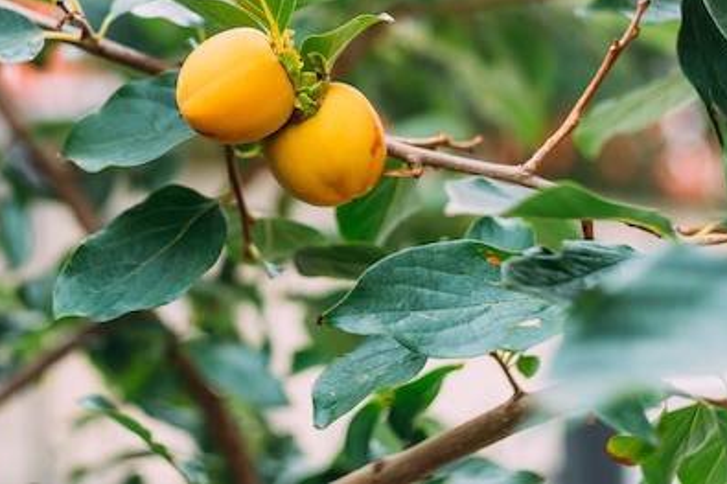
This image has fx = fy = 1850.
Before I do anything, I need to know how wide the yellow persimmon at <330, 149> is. about 44 mm
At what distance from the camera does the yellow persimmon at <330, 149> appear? about 683 mm
